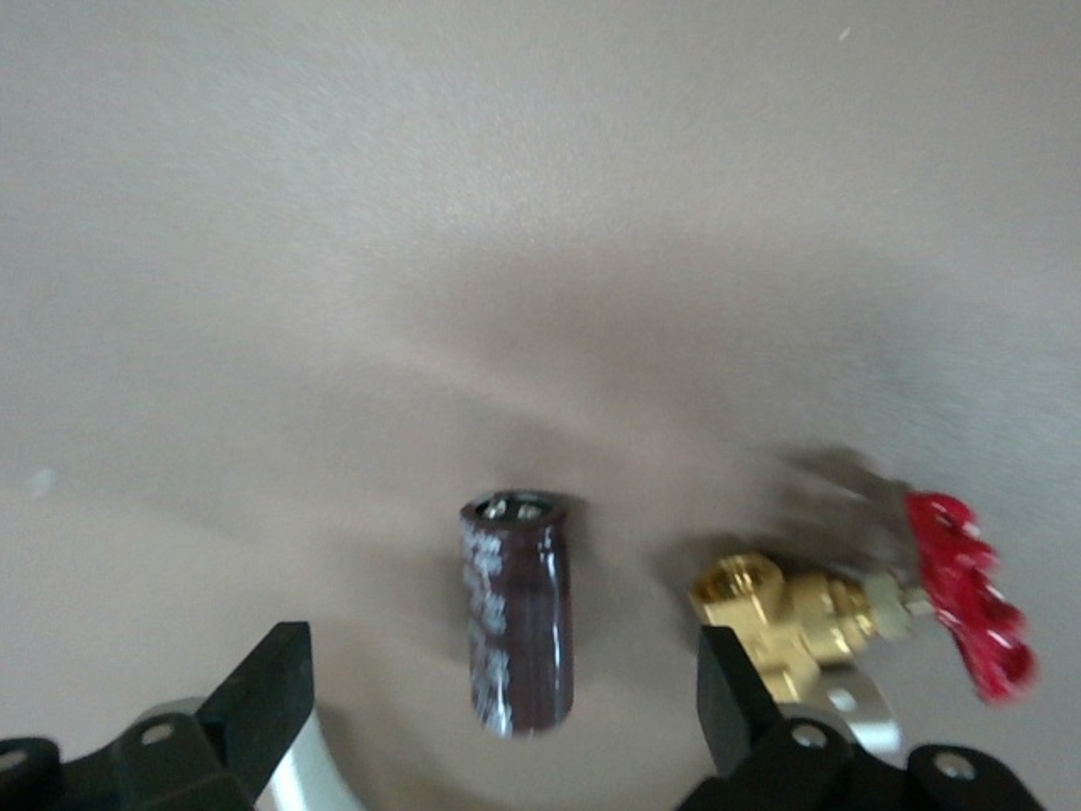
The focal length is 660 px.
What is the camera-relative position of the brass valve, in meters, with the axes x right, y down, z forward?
(0.067, 0.055, 0.168)
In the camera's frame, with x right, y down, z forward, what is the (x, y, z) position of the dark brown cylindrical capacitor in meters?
(-0.008, 0.039, 0.171)
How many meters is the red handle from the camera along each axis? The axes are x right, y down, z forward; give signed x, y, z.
(0.097, 0.047, 0.143)
